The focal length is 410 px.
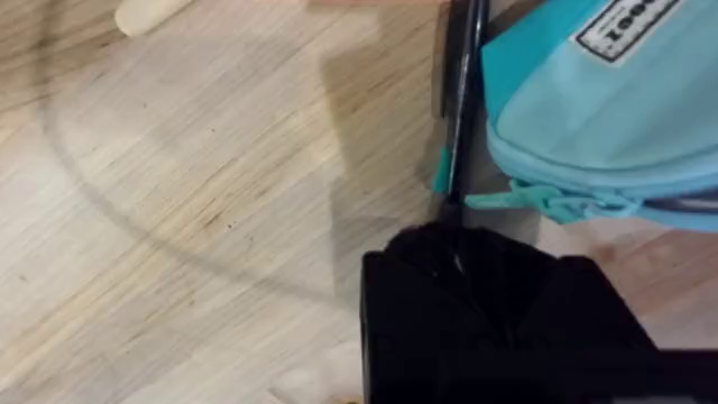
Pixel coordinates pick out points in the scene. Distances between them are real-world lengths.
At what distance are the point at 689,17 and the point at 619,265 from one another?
0.141 m

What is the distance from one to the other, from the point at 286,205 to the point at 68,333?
0.463ft

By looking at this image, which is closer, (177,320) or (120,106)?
(120,106)

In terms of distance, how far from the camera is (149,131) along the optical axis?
18.0 cm

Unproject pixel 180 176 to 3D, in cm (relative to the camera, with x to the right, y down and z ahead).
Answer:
(-8.1, -1.4, 18.9)

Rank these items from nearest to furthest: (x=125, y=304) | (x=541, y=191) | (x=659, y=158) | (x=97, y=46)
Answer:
(x=659, y=158)
(x=541, y=191)
(x=97, y=46)
(x=125, y=304)

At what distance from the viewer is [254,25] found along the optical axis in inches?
6.53

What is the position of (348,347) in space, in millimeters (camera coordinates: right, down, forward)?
(-4, 81, 234)

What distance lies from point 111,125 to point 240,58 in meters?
0.065

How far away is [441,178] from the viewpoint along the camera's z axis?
0.194 m

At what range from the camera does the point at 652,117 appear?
0.115m

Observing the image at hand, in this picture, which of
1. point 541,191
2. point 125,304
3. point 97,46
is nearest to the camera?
point 541,191

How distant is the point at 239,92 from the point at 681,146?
0.155m

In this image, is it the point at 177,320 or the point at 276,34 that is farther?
the point at 177,320

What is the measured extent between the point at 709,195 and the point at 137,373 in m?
0.269

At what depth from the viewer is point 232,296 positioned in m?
0.216

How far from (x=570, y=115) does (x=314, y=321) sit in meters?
0.161

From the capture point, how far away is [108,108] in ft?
0.576

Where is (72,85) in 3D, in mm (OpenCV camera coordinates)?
(-119, -50, 171)

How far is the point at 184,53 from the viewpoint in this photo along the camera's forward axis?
16.9 cm

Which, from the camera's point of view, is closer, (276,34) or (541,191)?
(541,191)

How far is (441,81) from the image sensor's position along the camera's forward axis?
17.8 centimetres

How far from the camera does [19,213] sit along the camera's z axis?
0.192m
